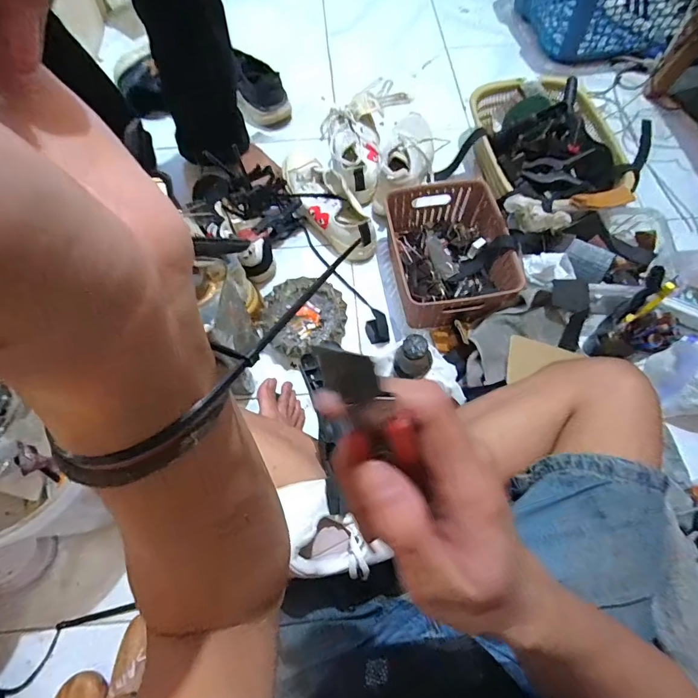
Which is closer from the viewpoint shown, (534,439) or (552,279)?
(534,439)

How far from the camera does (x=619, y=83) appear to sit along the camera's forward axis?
0.981 metres

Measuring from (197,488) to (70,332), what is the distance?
0.101m

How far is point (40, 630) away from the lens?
0.547 m

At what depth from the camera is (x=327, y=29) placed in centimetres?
109.8

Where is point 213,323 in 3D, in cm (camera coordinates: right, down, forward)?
(-15.7, -2.9, 47.7)

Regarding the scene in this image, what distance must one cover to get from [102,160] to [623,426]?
1.843 feet

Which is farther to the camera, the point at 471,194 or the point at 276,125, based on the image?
the point at 276,125

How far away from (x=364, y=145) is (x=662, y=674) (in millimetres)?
868

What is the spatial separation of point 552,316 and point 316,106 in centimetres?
72.3

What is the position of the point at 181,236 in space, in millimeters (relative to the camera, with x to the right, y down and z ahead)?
(-43, -29, 106)

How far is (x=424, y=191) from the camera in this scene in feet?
2.445

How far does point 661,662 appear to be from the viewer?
0.931 ft

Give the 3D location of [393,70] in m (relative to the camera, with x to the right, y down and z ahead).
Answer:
(0.109, -0.686, 1.015)

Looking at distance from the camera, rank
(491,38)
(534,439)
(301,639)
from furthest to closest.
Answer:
1. (491,38)
2. (534,439)
3. (301,639)

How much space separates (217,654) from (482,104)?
101.3cm

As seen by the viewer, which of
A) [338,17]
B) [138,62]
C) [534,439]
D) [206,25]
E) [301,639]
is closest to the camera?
[301,639]

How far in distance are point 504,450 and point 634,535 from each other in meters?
0.156

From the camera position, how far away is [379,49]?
1053mm

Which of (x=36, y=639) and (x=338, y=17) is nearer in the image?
(x=36, y=639)

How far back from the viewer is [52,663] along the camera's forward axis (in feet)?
1.771

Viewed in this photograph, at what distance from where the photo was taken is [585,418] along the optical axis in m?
0.504

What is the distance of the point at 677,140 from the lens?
2.960 feet
